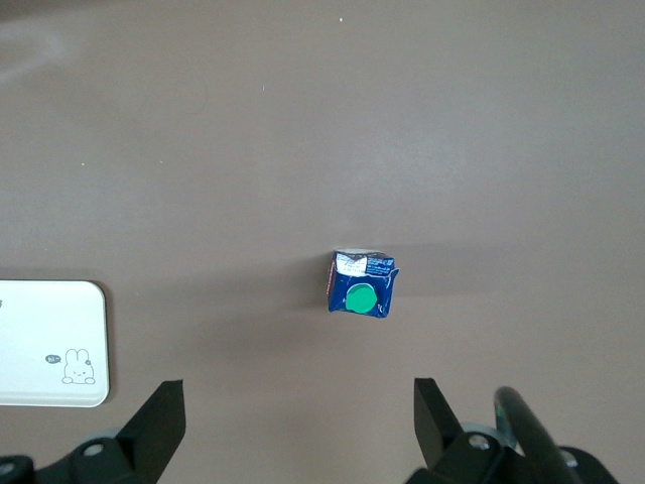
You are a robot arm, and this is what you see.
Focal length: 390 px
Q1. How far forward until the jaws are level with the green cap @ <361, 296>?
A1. Looks like 10.2 inches.

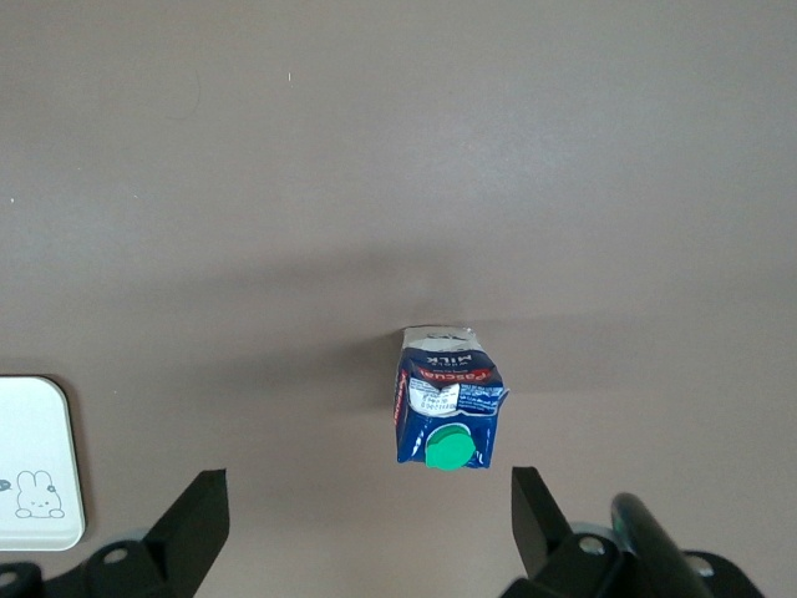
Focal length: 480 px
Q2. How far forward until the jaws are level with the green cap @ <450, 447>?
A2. Looks like 6.0 inches.

